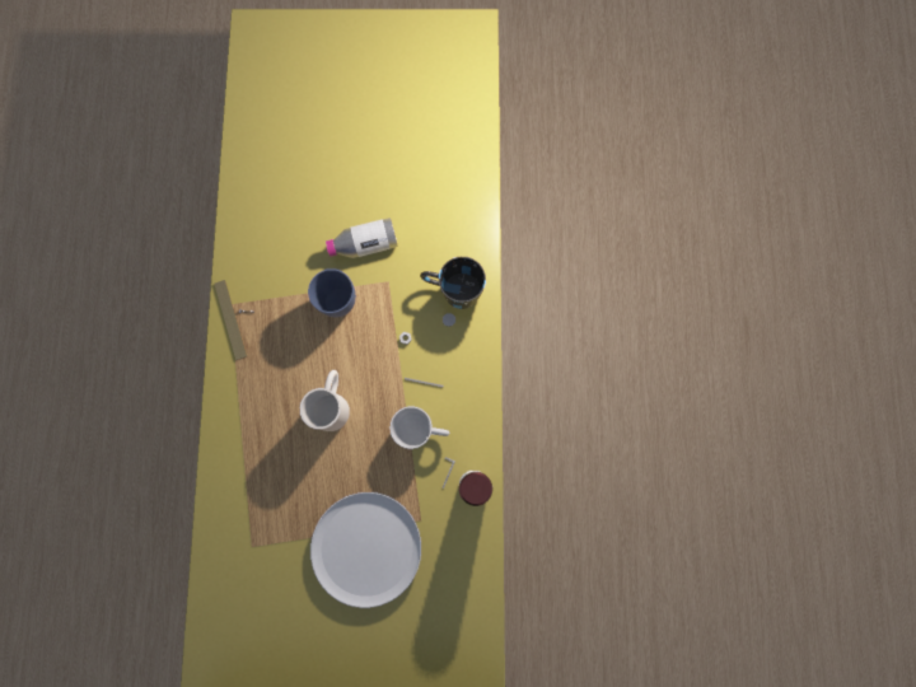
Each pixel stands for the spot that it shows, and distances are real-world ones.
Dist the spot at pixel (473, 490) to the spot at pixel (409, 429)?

19.7 cm.

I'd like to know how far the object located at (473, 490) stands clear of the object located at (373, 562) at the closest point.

9.1 cm.

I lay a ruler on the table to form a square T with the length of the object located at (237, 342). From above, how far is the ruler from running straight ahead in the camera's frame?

71 degrees.

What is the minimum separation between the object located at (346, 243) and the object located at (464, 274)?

7.5 cm.

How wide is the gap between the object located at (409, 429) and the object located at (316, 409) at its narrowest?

8.2 cm.

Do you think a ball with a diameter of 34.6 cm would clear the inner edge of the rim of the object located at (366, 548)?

No.

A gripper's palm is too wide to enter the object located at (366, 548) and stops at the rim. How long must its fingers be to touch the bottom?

1.2 cm.

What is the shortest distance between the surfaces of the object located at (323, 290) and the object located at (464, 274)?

11.7 cm.

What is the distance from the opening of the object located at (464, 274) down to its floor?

7.5 cm.

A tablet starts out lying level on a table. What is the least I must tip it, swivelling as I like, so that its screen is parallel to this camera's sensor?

11 degrees.

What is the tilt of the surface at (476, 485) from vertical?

90 degrees.

